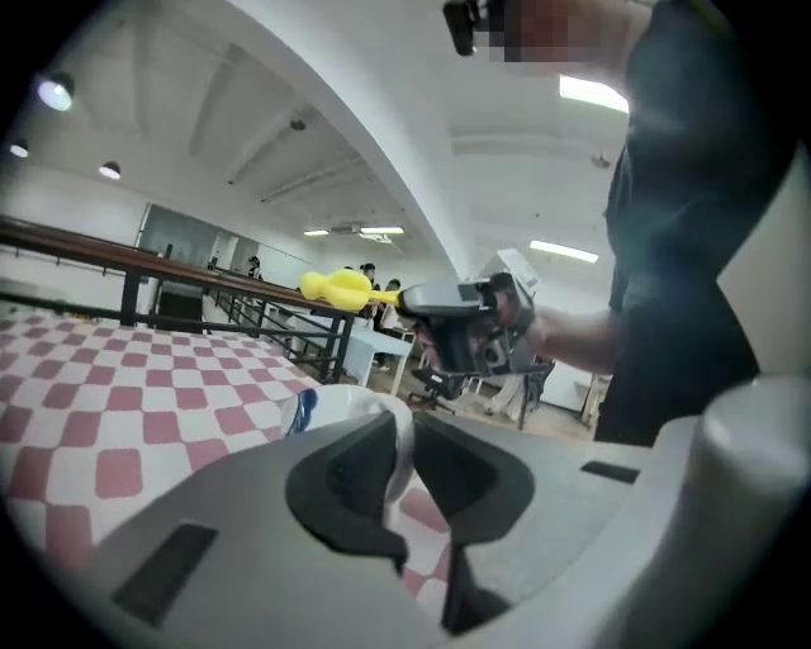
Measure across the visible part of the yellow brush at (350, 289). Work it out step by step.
Real size: about 3.3 cm
Edges: (343, 310), (356, 273)
Size in the image = sqrt((356 - 343)^2 + (310 - 273)^2) = 39 px
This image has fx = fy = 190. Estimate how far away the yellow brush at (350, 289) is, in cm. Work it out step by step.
Distance from the camera = focal length * real size / size in the image = 190 * 3.3 / 39 = 16.1 cm
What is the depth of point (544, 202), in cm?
240.7
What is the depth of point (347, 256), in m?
6.20
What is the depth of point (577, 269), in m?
3.42
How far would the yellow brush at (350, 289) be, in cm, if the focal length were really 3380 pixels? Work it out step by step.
Distance from the camera = focal length * real size / size in the image = 3380 * 3.3 / 39 = 286.0 cm
